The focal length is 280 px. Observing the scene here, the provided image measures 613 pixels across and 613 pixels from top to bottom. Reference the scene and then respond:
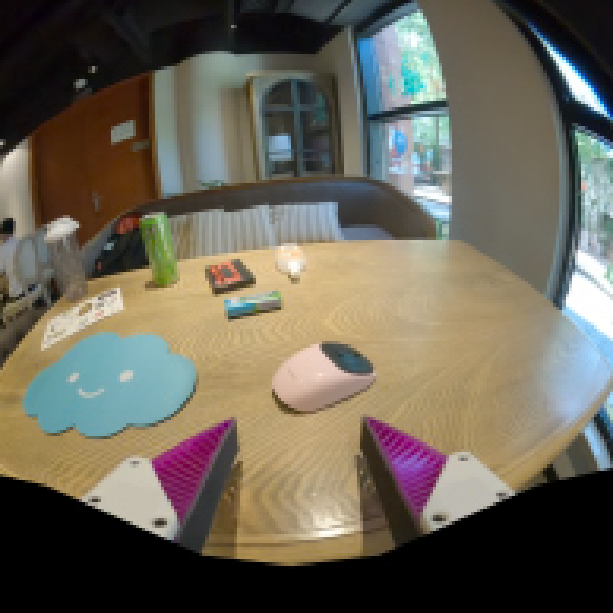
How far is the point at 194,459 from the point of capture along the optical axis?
99mm

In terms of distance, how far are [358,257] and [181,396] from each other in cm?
45.7

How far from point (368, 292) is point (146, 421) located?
0.374 meters

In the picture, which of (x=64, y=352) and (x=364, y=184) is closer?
(x=64, y=352)

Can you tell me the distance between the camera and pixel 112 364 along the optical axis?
30.6 centimetres

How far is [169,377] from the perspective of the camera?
288mm

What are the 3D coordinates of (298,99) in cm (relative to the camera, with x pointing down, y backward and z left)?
(-200.8, -211.2, 4.3)

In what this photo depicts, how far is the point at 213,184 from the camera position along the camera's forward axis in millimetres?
2236

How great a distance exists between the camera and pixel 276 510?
162 mm

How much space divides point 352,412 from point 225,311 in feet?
0.856

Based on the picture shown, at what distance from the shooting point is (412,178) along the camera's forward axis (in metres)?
1.778

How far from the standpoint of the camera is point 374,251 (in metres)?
0.627

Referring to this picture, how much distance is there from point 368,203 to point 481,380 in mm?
1377

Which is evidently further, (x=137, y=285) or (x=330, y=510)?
(x=137, y=285)

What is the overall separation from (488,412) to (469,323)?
0.169m

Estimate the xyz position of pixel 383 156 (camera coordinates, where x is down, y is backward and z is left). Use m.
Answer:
(-1.283, -2.048, -0.675)

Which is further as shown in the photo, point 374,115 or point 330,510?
point 374,115

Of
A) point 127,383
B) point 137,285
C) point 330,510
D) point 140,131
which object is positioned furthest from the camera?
point 140,131

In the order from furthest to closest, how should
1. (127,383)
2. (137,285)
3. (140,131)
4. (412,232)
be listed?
1. (140,131)
2. (412,232)
3. (137,285)
4. (127,383)

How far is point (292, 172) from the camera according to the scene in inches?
95.59

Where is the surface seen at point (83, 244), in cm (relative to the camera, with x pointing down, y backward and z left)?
(-78.4, -246.4, 268.2)

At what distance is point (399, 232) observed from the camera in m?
1.290

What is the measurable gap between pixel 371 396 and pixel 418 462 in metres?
0.168
